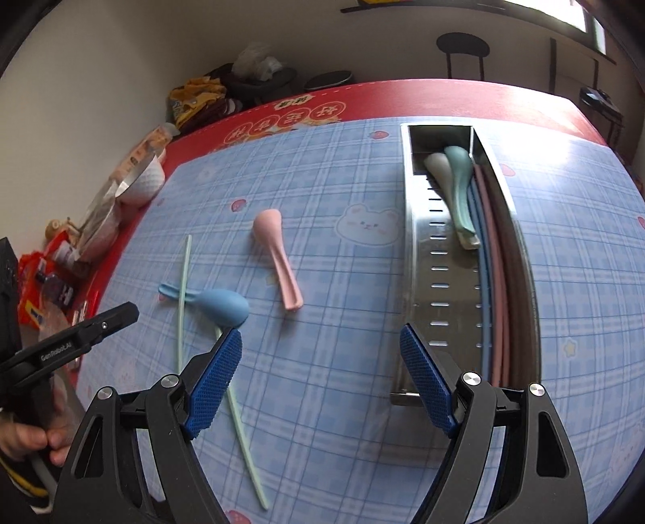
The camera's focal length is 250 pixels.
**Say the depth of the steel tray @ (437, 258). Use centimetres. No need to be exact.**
20 cm

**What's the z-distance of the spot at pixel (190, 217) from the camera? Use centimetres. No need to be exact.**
36 cm

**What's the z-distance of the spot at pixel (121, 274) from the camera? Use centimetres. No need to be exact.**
37 cm

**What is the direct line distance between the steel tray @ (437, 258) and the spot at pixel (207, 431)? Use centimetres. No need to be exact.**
26 cm

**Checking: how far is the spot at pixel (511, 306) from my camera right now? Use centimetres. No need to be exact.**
14 cm

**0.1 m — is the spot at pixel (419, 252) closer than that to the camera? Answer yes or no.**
no

